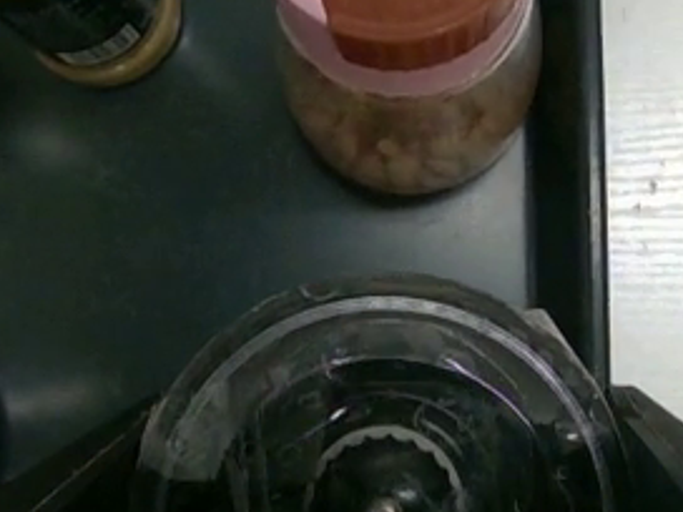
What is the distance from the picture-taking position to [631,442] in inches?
4.75

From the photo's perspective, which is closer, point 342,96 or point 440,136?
point 342,96

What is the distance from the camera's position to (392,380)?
0.12 metres

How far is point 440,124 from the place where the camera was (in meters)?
0.20

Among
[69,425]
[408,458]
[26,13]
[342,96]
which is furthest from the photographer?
[69,425]

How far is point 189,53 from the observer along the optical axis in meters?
0.27

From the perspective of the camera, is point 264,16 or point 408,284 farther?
point 264,16

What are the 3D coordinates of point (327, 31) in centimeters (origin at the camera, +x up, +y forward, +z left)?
(3.5, 15.6, 0.2)

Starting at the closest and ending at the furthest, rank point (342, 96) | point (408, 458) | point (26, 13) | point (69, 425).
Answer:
1. point (408, 458)
2. point (342, 96)
3. point (26, 13)
4. point (69, 425)

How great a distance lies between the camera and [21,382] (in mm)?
262

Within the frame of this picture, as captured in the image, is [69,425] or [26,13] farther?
[69,425]

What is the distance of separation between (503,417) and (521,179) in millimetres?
141

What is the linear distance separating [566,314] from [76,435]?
0.13 m

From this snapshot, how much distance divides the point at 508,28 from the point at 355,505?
9.1cm

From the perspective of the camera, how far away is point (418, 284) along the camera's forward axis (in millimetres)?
130

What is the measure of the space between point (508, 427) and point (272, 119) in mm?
157

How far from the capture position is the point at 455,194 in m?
0.26

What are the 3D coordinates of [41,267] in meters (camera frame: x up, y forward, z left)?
(-0.003, 0.265, 0.078)

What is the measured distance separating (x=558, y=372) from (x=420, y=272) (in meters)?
0.13

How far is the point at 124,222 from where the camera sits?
0.864 feet

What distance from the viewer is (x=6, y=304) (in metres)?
0.26

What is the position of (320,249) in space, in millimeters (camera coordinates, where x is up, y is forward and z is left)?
(1, 257, 5)

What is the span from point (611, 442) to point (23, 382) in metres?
0.18
